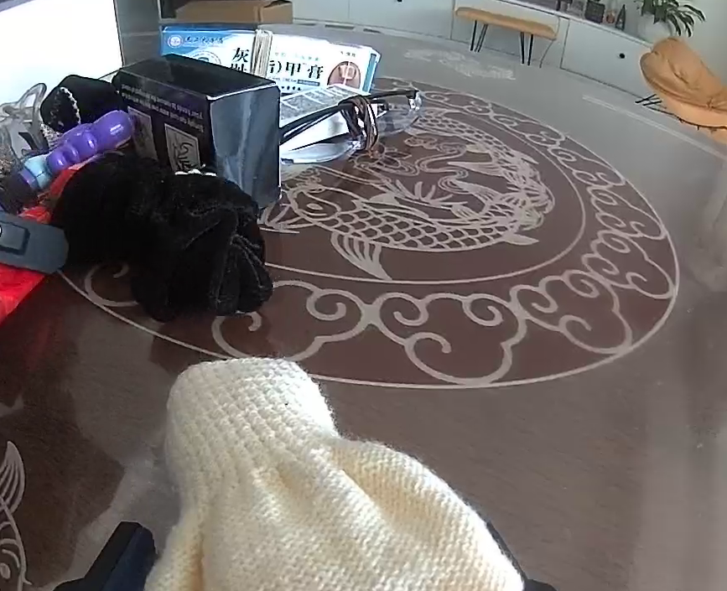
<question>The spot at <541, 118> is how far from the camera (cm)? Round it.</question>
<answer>I'd say 38 cm.</answer>
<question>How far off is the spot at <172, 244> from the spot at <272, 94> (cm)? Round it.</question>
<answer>Approximately 8 cm.</answer>
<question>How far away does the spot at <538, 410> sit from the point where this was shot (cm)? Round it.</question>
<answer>That's 16 cm.</answer>
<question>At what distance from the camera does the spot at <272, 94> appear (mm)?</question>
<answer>It's 198 mm away.</answer>
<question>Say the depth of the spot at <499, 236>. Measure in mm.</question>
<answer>Around 230 mm.</answer>
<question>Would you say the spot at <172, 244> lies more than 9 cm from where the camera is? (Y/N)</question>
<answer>Y.</answer>
